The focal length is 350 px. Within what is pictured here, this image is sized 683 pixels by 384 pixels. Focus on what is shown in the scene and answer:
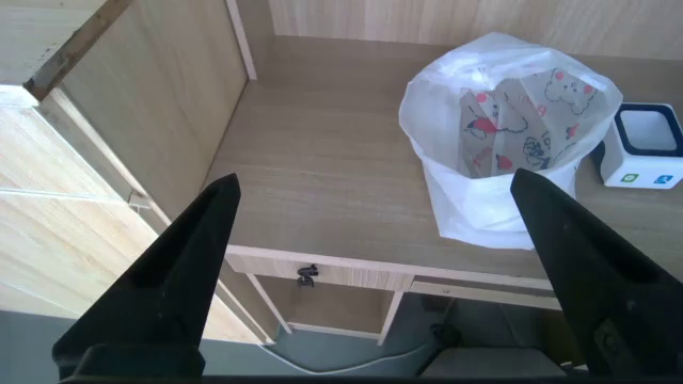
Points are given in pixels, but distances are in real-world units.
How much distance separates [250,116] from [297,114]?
7.8 cm

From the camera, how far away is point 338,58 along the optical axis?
677 mm

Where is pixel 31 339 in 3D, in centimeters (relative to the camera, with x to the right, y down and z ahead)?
(-98.6, 44.1, 113.7)

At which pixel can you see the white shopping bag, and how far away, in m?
(481, 213), 0.408 m

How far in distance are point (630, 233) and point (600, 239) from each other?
49.6 centimetres

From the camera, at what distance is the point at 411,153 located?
545 mm

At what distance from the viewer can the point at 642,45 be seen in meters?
0.645

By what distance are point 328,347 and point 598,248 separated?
105.8cm

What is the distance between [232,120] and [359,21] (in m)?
0.310

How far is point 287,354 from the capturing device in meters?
1.047

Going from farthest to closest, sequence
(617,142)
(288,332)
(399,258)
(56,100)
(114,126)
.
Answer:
(288,332)
(617,142)
(399,258)
(114,126)
(56,100)

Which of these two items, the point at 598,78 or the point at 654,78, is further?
the point at 654,78

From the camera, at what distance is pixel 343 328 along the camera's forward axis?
972 millimetres

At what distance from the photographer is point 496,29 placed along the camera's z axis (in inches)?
25.65

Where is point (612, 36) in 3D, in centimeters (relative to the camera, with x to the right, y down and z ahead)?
(48.8, -29.7, 63.8)

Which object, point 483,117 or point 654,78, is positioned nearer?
point 483,117

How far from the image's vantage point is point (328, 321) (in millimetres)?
979

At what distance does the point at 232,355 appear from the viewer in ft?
3.443
